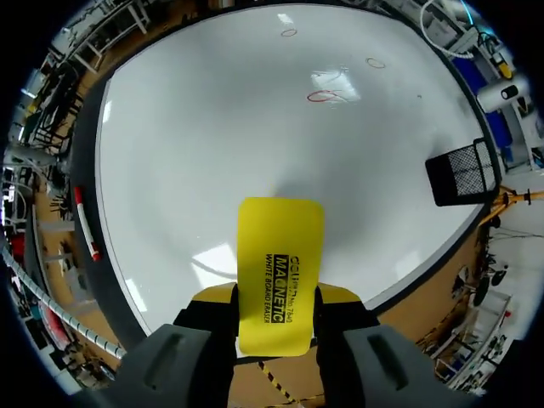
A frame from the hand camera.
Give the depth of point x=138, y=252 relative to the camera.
About 17.2 centimeters from the camera.
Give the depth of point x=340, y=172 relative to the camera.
About 18.2 centimeters from the camera.
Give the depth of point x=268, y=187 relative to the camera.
About 18.0 centimeters from the camera.
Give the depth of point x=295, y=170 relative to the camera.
About 18.1 centimeters from the camera.
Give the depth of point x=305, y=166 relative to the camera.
About 18.1 centimeters from the camera.
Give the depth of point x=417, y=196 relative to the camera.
About 18.4 centimeters from the camera.
